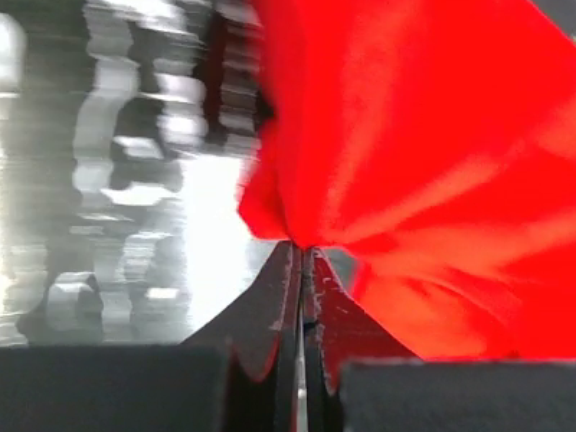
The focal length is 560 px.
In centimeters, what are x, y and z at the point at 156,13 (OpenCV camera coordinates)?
(-5.2, -8.0, 21.9)

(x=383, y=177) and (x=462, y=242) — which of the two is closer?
(x=383, y=177)

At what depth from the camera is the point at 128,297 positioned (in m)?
0.25

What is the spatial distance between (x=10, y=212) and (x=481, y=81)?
210mm

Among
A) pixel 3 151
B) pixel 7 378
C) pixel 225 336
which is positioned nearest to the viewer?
pixel 7 378

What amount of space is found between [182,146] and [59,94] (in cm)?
5.1

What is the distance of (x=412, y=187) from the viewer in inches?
9.66

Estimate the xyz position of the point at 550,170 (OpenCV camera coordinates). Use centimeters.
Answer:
(13.2, -2.3, 27.6)

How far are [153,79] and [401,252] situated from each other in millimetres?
139

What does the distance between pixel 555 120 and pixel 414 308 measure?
0.12 metres

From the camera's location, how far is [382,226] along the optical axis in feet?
0.82

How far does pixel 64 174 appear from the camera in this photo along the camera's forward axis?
22.9cm

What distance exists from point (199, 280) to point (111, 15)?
11.9 centimetres

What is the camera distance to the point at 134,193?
9.42 inches

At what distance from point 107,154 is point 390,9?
0.13m

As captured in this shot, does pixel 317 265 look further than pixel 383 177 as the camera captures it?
No

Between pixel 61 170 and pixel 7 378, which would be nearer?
pixel 7 378

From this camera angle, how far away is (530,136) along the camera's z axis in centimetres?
26.5

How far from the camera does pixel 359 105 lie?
0.23 meters

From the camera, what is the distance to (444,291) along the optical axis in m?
0.29

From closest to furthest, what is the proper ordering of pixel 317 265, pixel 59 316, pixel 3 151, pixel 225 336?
pixel 225 336, pixel 317 265, pixel 3 151, pixel 59 316

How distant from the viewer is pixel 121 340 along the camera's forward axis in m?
0.26

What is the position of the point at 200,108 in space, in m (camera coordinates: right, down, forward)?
(-0.036, -0.045, 0.235)
